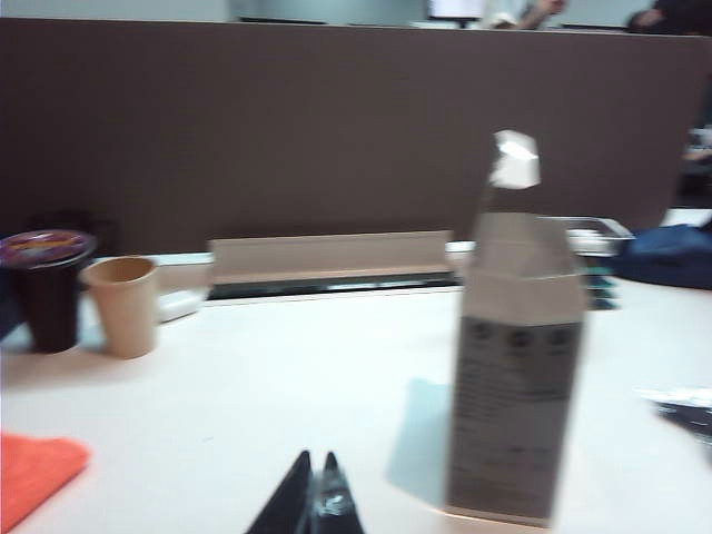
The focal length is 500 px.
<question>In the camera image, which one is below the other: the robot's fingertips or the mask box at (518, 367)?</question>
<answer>The robot's fingertips.</answer>
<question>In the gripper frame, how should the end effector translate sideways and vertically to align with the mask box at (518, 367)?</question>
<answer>10.1cm right; 12.3cm down.</answer>
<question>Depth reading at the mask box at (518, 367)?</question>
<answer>30.8cm.</answer>
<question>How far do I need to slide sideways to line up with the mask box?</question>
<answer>10.1cm right.</answer>
